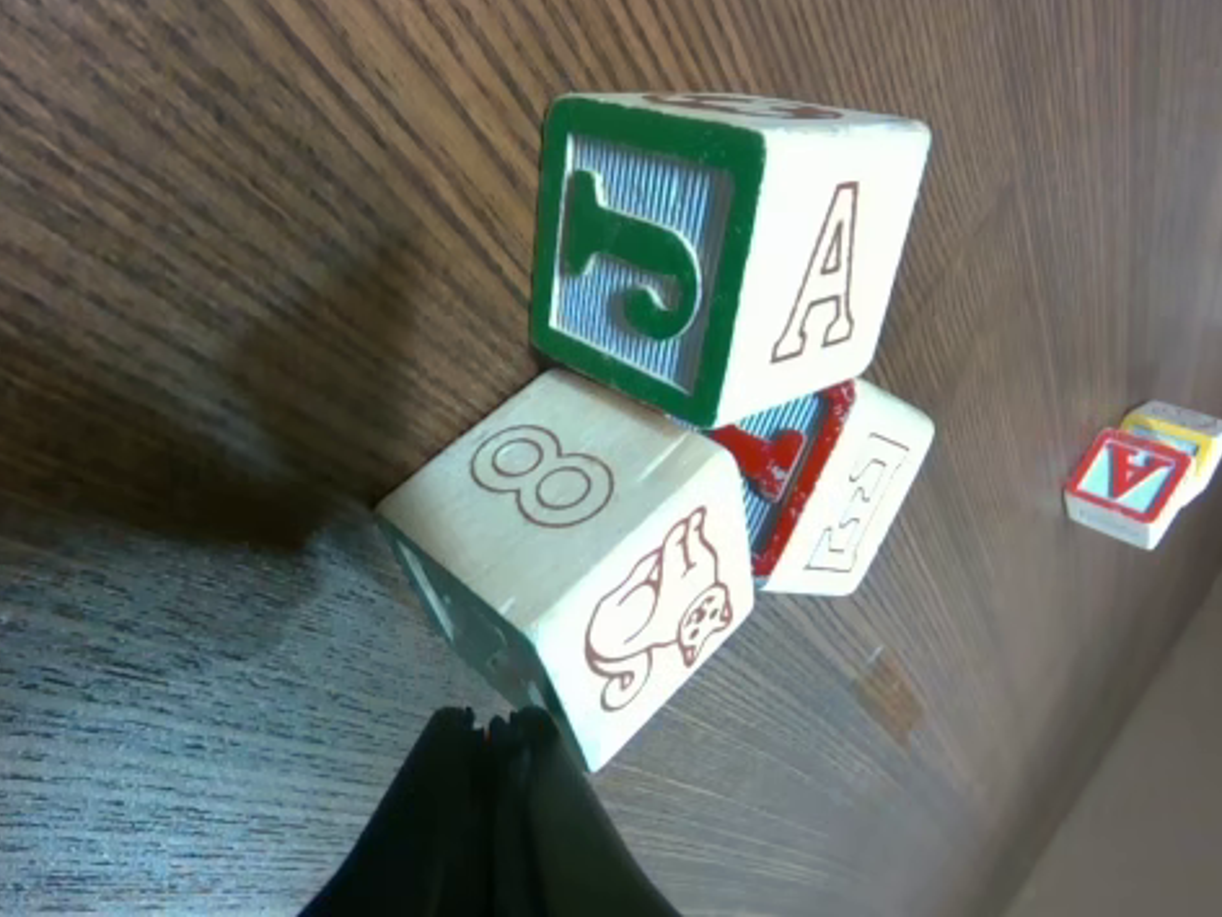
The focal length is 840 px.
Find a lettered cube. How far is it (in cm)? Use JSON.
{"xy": [723, 200], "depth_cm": 7.8}
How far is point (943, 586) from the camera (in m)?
0.263
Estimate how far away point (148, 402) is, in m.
0.078
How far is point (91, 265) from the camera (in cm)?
7.1
